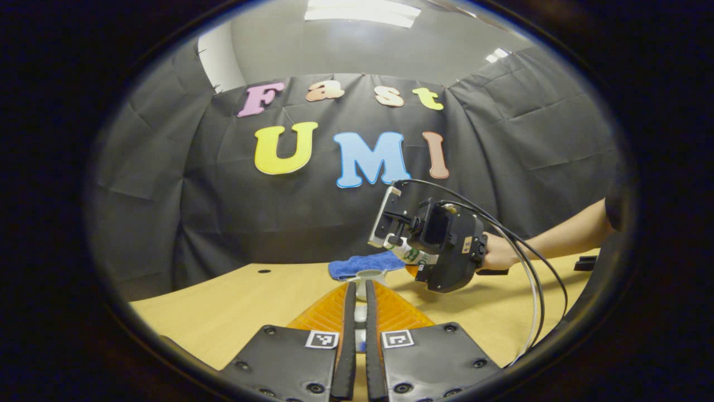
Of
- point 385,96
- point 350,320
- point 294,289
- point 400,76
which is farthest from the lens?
point 400,76

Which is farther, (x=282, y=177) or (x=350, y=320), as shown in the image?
(x=282, y=177)

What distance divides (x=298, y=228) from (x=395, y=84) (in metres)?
1.260

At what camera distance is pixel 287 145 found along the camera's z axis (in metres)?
0.810

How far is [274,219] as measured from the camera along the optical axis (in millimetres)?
768

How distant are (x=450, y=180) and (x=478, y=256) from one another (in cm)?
85.5

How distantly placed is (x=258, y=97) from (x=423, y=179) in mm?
1206

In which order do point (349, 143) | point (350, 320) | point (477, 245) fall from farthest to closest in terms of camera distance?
point (349, 143), point (477, 245), point (350, 320)

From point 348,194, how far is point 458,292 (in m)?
0.644

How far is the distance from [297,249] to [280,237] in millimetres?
103

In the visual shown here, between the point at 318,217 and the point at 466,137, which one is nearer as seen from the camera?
the point at 318,217

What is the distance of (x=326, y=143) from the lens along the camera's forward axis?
0.842 meters

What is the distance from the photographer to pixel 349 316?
84 mm

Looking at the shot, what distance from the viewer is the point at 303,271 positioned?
2.192ft

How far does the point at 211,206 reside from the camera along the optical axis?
27.49 inches

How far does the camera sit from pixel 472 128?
0.955 meters

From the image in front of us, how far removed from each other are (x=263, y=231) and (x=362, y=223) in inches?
18.69

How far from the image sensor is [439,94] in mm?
1050

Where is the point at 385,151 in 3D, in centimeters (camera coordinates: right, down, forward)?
(12.6, -30.9, 87.8)

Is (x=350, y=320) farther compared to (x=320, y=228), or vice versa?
(x=320, y=228)

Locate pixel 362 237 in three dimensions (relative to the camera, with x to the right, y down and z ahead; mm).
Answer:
(6, 172, 828)

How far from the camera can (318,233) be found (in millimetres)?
800

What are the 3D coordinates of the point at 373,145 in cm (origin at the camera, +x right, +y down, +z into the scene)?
(6.4, -34.5, 87.6)
